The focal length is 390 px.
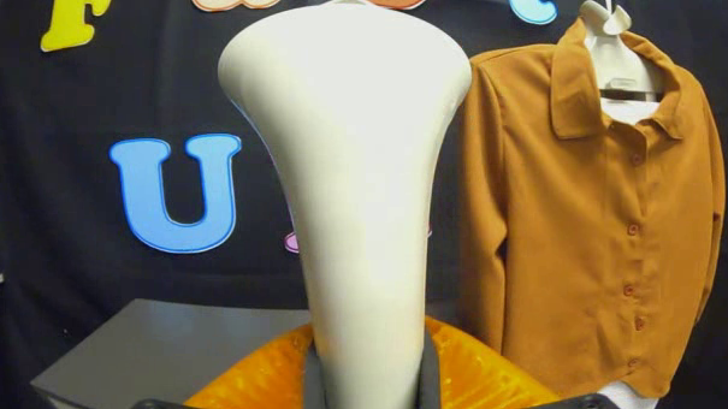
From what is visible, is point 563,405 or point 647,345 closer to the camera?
point 563,405

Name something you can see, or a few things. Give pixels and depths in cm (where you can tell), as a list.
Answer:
- white hanger [611,51]
- orange-brown button shirt [595,219]: 40.4 cm
- white garment steamer [351,183]: 10.5 cm

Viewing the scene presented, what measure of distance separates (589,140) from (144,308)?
68.4 cm

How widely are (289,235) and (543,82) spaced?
2.280 feet

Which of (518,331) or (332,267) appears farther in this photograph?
(518,331)

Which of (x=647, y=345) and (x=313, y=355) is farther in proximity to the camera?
(x=647, y=345)

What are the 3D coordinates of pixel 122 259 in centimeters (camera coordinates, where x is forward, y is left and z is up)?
(84.7, 60.0, -17.9)

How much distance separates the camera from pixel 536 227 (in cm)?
40.6

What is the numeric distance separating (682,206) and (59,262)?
1312 mm

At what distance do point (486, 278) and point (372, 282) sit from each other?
0.343m

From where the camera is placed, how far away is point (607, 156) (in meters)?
0.392

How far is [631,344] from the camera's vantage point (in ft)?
1.389

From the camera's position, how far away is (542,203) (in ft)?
1.321

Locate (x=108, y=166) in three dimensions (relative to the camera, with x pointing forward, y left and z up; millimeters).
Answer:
(800, 612, 81)

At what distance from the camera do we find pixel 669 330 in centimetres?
42.5

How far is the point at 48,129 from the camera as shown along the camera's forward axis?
744 millimetres

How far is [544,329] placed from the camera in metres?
0.421

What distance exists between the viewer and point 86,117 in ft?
2.505
